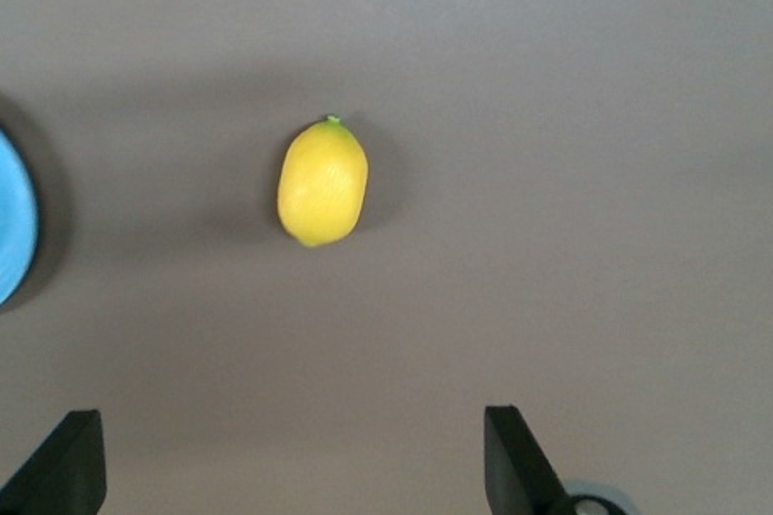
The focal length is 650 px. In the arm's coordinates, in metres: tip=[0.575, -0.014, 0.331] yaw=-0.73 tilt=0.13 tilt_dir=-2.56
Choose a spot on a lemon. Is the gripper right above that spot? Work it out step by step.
Lemon: pixel (325, 184)
Where the gripper would land: (331, 169)
Gap right in the picture ≈ -0.004 m
Gap up in the picture ≈ -0.010 m
Picture right, in the arm's axes = (cos(yaw), sin(yaw)) = (cos(-0.73), sin(-0.73)) = (0.745, -0.667)
Picture up, in the arm's axes = (-sin(yaw), cos(yaw)) = (0.667, 0.745)
Move = gap right × picture right + gap up × picture up = -0.004 × (0.745, -0.667) + (-0.010) × (0.667, 0.745) = (-0.010, -0.005) m
New position = tip + move = (0.575, -0.014) + (-0.010, -0.005) = (0.565, -0.019) m
Length of the move = √((-0.010)² + (-0.005)²) = 0.011 m
Lined up (within 0.02 m)? 0.011 < 0.02, so yes
